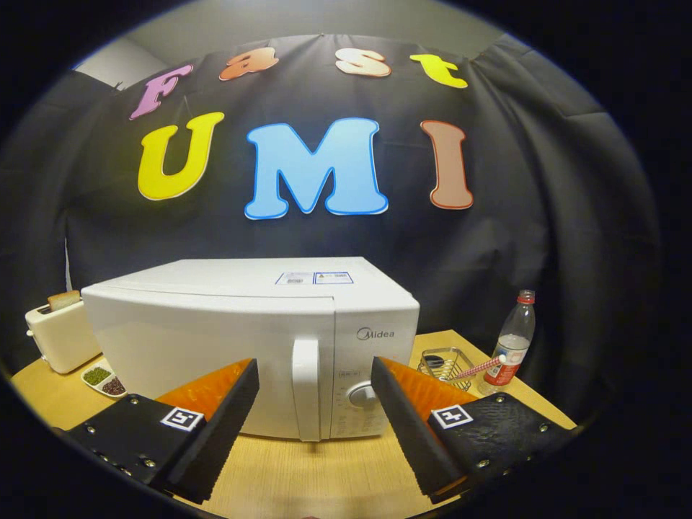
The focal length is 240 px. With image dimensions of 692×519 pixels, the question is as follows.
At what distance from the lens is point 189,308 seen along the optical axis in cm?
14.8

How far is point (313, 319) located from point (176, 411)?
116 millimetres

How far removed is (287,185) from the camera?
0.524 metres

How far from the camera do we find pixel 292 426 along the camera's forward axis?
0.185 meters

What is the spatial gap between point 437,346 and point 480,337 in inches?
8.25

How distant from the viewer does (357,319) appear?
166mm

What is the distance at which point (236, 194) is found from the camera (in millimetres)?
519

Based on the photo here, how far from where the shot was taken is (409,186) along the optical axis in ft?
1.780

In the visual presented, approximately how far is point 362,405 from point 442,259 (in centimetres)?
46.7

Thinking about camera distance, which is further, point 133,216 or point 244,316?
point 133,216

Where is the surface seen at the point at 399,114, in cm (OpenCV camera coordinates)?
(16.2, -45.7, 52.4)

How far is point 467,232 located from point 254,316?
57.3 centimetres

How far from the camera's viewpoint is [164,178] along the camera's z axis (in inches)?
19.19

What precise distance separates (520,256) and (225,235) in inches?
31.04

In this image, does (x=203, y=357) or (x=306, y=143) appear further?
(x=306, y=143)

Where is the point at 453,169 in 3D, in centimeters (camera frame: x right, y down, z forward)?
(29.6, -27.8, 54.6)

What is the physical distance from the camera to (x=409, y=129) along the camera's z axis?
530mm

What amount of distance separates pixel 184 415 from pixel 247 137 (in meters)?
0.659

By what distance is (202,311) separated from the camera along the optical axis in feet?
0.489

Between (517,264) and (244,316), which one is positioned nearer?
(244,316)

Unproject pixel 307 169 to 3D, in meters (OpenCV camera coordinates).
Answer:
(-0.087, -0.247, 0.522)
